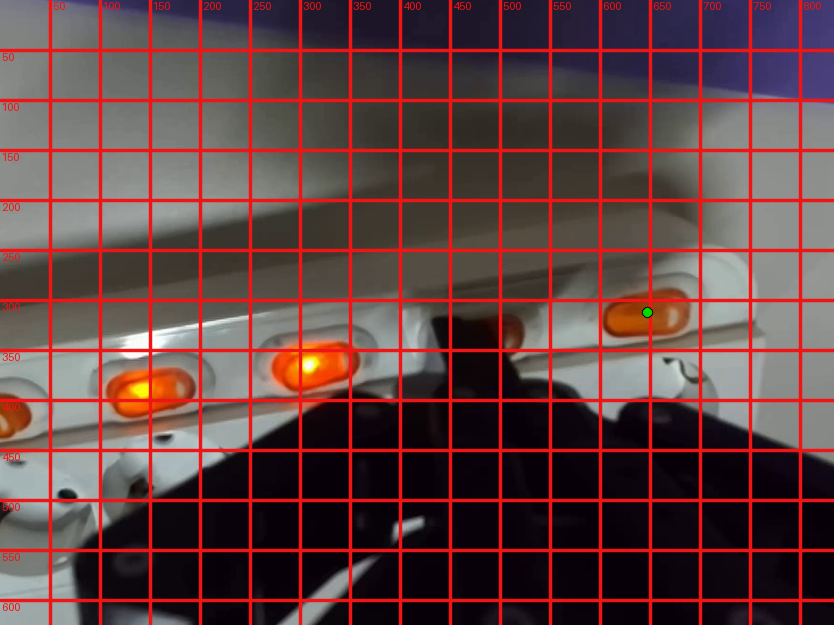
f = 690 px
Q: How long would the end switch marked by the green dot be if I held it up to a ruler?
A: 2.3 centimeters.
